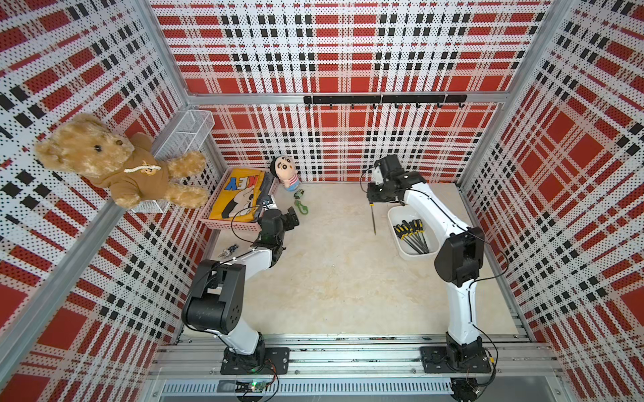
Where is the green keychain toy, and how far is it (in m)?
(304, 209), 1.140 m
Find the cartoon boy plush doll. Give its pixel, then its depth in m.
(285, 168), 1.102 m
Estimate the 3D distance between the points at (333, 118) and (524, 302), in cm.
99.7
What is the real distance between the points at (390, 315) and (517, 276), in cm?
50.3
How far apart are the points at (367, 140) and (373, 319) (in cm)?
73.3
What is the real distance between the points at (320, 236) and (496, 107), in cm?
87.5
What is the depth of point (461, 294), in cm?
59.4
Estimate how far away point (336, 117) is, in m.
1.005
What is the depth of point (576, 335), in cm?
69.1
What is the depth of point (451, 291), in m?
0.597
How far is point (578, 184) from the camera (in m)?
0.680
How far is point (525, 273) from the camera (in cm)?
87.2
